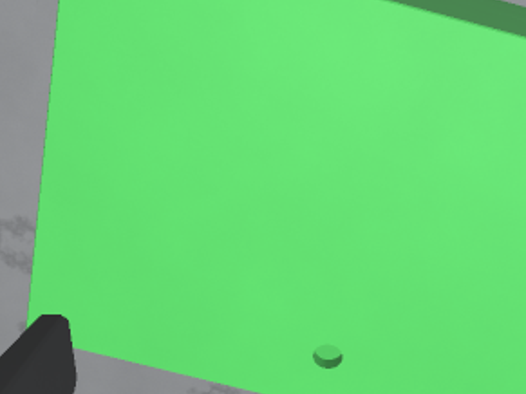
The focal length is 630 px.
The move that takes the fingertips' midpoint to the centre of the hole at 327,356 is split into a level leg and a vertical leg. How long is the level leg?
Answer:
about 5.5 centimetres
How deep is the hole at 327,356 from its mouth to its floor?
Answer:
about 0.4 centimetres
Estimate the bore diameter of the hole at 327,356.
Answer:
about 0.9 centimetres
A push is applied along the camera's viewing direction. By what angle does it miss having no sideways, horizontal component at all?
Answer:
about 28 deg
